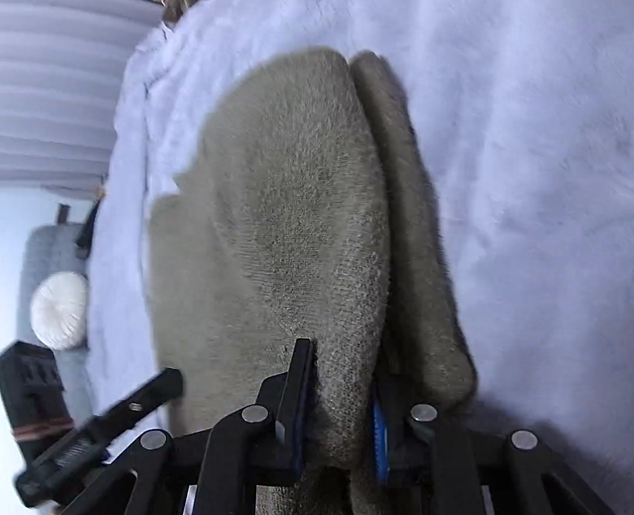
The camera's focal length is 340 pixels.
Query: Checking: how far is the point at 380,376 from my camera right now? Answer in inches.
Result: approx. 3.7 in
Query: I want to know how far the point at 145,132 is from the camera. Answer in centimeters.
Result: approx. 53.5 cm
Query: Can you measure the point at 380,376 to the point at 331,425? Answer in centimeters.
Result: approx. 2.2 cm
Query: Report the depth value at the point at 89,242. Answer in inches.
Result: approx. 55.0 in
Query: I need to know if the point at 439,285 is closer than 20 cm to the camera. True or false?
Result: true
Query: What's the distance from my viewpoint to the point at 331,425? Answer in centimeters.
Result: approx. 8.0 cm
